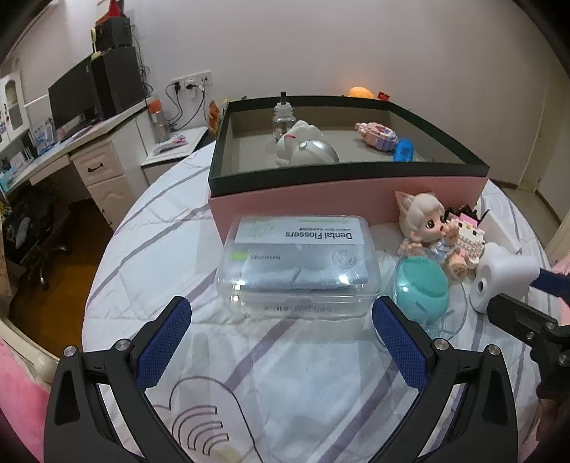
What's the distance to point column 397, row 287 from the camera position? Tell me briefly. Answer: It's roughly 11.2 cm from the lens.
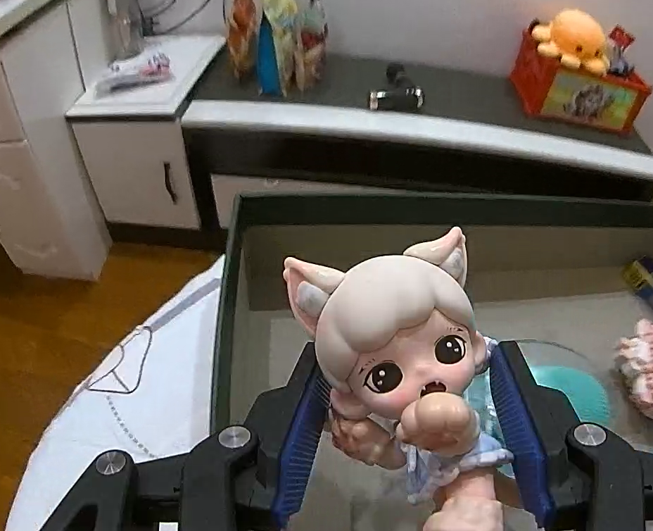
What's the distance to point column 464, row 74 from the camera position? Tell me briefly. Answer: It's roughly 104.1 cm from the lens.
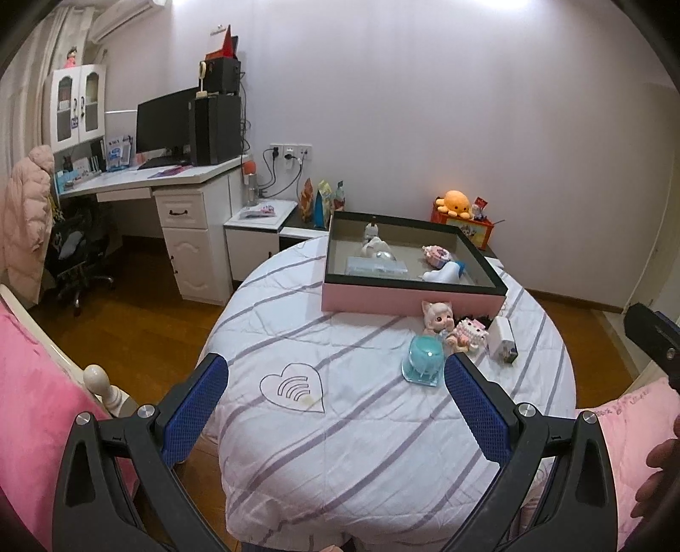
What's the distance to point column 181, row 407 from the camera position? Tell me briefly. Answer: It's roughly 6.7 cm from the lens.
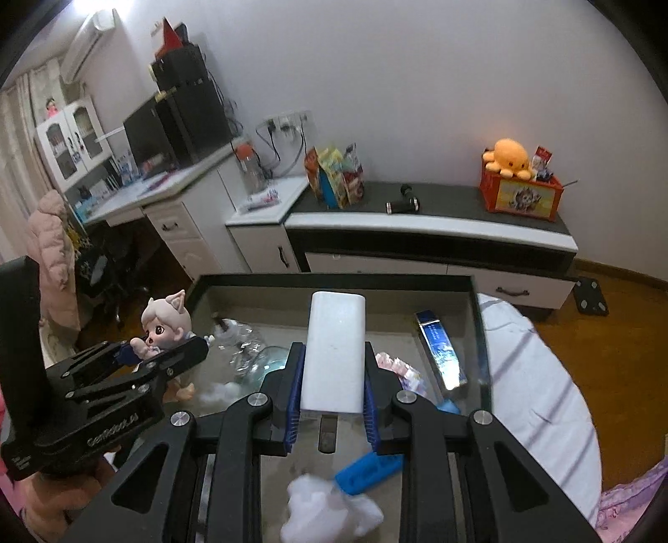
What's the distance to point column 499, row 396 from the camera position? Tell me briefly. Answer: It's roughly 16.3 cm from the lens.
